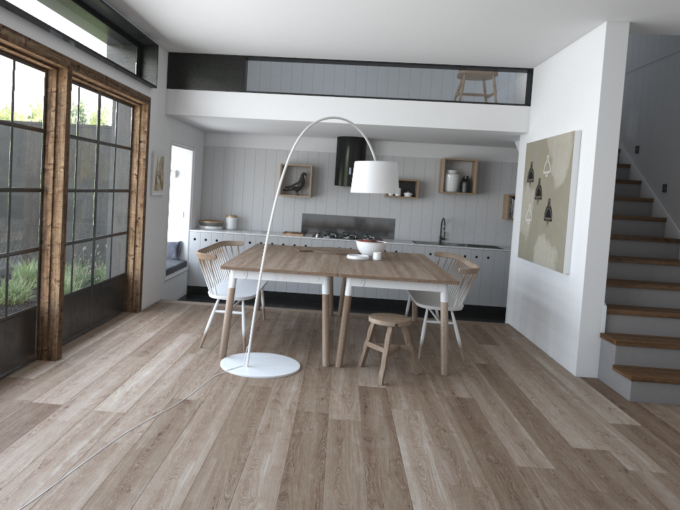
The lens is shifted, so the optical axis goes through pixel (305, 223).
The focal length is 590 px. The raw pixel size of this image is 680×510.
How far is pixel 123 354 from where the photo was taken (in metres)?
4.66

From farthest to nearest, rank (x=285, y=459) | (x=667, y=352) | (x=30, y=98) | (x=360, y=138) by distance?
(x=360, y=138)
(x=667, y=352)
(x=30, y=98)
(x=285, y=459)

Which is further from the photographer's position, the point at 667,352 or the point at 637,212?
the point at 637,212

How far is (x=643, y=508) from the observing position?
2.73 meters

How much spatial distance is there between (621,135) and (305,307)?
4.31 m

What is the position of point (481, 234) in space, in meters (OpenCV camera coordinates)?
(2.51, 0.16, 8.37)

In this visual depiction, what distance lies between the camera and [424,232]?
8.42m

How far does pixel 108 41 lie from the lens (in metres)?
5.28

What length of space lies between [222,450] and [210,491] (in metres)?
0.41

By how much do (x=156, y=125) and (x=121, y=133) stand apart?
66 cm

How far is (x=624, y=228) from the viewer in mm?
5774

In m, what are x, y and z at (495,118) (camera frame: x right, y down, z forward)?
(2.07, -1.15, 6.43)

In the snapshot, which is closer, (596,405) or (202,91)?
(596,405)

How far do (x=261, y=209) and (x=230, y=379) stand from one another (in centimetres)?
455

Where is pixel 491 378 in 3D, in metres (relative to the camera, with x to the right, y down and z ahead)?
(1.45, 1.21, 4.58)

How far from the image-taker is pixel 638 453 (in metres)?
3.33

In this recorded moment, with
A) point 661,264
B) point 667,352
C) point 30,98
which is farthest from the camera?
point 661,264

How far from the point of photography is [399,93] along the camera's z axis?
6.55 metres

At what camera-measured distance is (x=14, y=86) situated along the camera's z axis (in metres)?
3.88

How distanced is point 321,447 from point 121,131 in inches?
152

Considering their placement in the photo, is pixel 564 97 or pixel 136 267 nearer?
pixel 564 97

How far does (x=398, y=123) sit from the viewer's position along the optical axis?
21.3 ft

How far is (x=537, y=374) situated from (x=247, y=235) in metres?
4.34
